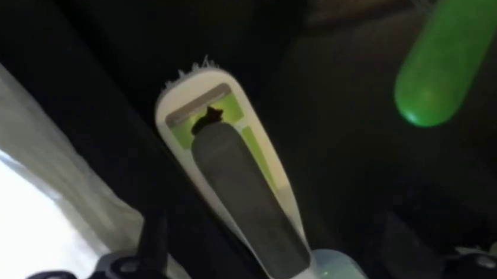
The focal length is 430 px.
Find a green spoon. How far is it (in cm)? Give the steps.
Position in the image: (458, 48)
Endpoints: (427, 21), (487, 50)
Size in the image = sqrt((487 - 427)^2 + (50 - 21)^2) = 67 px
True size ≈ 1.9 cm
Distance from the camera = focal length * true size / size in the image = 430 * 1.9 / 67 = 12.2 cm
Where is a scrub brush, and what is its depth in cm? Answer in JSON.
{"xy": [242, 189], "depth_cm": 17.1}
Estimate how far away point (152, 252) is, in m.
0.13
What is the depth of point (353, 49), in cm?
20.5
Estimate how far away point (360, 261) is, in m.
0.26
